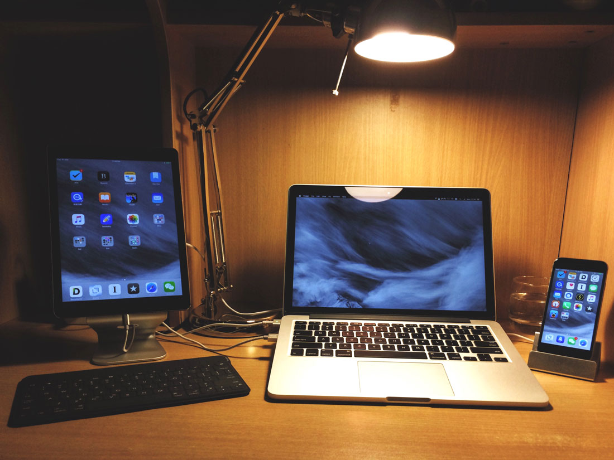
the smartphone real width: 0.063 meters.
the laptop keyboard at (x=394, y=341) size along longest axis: 0.247 meters.
